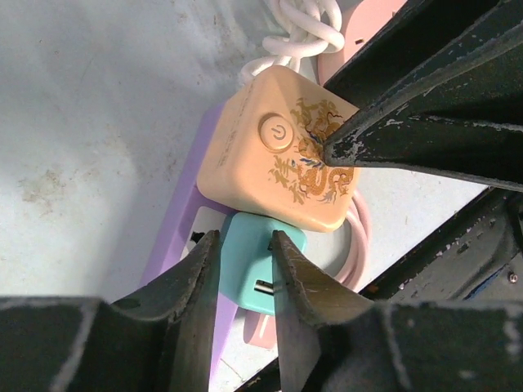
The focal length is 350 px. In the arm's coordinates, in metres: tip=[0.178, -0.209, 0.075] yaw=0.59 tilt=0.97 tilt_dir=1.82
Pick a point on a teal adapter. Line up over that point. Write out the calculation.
Teal adapter: at (247, 256)
Going straight down, the gripper lands at: (243, 238)
Offset right in the image ≈ 0.002 m
Offset up in the image ≈ -0.008 m
Image right, in the arm's axes = (cos(yaw), sin(yaw)) = (cos(0.59), sin(0.59)) = (0.831, 0.556)
Image up, in the arm's axes = (-sin(yaw), cos(yaw)) = (-0.556, 0.831)
Move = offset right × image right + offset up × image up = 0.002 × (0.831, 0.556) + (-0.008) × (-0.556, 0.831) = (0.006, -0.006) m
New position = tip + move = (0.178, -0.209) + (0.006, -0.006) = (0.184, -0.215) m
Distance to move = √(0.006² + (-0.006)²) = 0.008 m
Lined up already (within 0.02 m)? 0.008 < 0.02, so yes
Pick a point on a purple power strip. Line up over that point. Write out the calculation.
Purple power strip: at (189, 200)
Going straight down, the gripper lands at: (243, 238)
Offset right in the image ≈ -0.012 m
Offset up in the image ≈ 0.016 m
Image right, in the arm's axes = (cos(yaw), sin(yaw)) = (cos(0.59), sin(0.59)) = (0.831, 0.556)
Image up, in the arm's axes = (-sin(yaw), cos(yaw)) = (-0.556, 0.831)
Move = offset right × image right + offset up × image up = -0.012 × (0.831, 0.556) + 0.016 × (-0.556, 0.831) = (-0.019, 0.007) m
New position = tip + move = (0.178, -0.209) + (-0.019, 0.007) = (0.159, -0.202) m
Distance to move = √((-0.019)² + 0.007²) = 0.02025 m
Lined up already (within 0.02 m)? 0.02025 ≥ 0.02, so no
